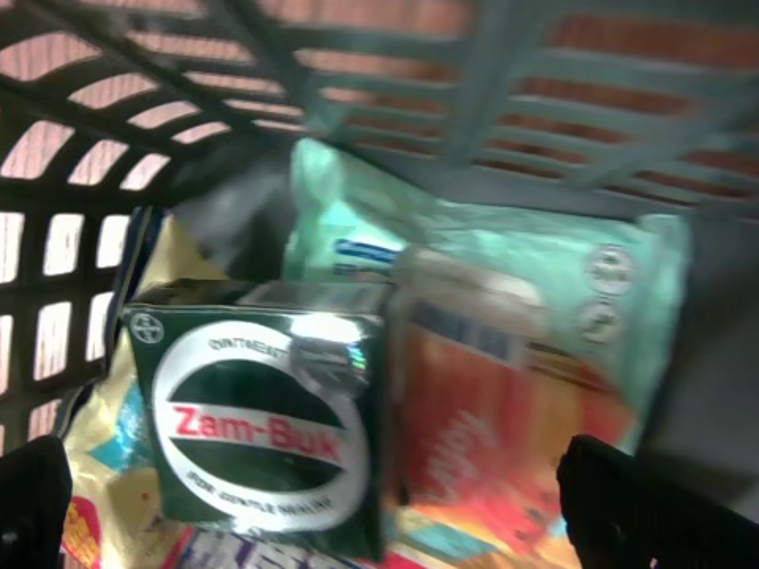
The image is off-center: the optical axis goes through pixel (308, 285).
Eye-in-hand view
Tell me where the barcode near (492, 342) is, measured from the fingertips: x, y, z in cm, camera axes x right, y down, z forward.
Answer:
(4.7, -2.0, 3.3)
